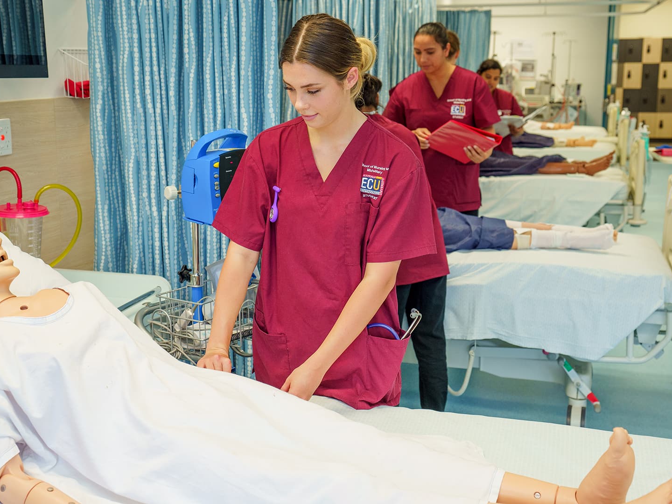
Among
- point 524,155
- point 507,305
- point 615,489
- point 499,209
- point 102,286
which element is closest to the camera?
point 615,489

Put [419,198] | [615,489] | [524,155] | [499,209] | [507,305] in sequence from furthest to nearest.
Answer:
1. [524,155]
2. [499,209]
3. [507,305]
4. [419,198]
5. [615,489]

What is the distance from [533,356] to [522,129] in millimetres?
3265

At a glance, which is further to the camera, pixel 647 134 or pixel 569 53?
pixel 569 53

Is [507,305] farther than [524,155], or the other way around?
[524,155]

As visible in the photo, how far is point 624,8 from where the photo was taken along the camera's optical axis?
911 cm

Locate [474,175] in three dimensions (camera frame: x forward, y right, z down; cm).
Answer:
(360, 69, -38)

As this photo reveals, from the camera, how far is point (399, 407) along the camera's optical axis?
1791mm

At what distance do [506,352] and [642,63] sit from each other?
324 inches

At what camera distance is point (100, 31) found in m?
2.53

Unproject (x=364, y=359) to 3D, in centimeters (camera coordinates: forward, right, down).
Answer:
(172, 7, 26)

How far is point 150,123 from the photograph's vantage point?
254cm

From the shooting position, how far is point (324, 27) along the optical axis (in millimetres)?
1532

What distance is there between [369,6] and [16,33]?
1.59 m

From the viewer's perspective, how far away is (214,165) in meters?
1.96

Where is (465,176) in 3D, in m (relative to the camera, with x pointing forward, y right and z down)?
(3.58, 0.65, -0.38)

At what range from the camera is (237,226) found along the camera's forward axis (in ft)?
5.67

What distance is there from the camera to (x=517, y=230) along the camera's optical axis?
300 centimetres

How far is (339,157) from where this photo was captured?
5.52ft

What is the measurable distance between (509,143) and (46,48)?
3602 millimetres

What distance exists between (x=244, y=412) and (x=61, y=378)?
1.18ft

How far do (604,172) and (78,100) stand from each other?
12.4ft
